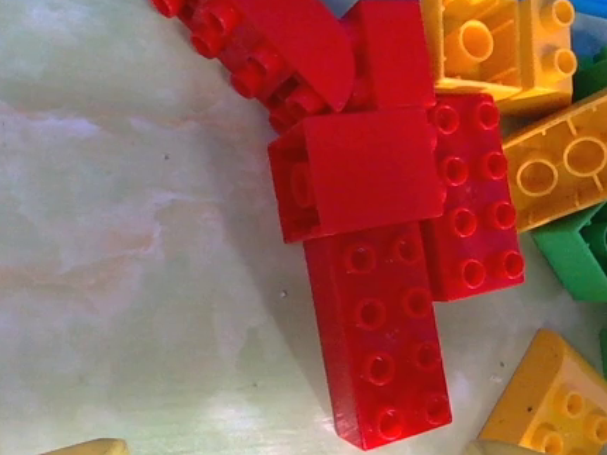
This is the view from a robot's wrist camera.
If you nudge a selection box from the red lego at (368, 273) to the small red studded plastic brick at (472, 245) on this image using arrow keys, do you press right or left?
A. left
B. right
B.
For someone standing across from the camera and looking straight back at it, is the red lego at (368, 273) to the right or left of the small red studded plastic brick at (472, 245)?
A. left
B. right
B.
